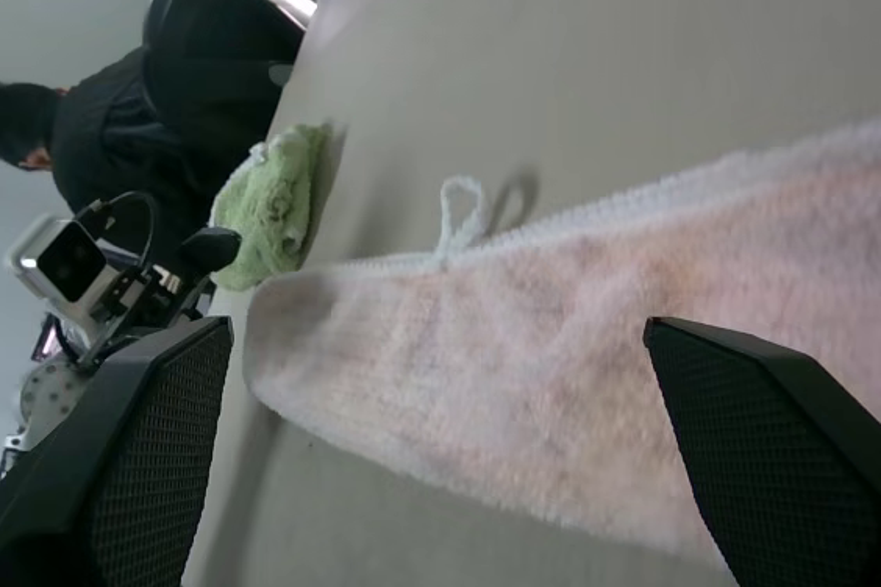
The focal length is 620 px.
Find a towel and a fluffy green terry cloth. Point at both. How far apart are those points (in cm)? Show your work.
Towel: pixel (483, 369), depth ~ 24.8 cm
Fluffy green terry cloth: pixel (264, 202), depth ~ 51.9 cm
Gap in the image plane ~ 16.7 cm
Depth gap = 51.9 - 24.8 = 27.1 cm
Distance = sqrt(gap in the image plane**2 + depth gap**2) = sqrt(16.7**2 + 27.1**2) = 31.8 cm
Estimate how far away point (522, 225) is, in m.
0.26
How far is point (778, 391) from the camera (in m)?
0.07
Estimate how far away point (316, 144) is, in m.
0.58
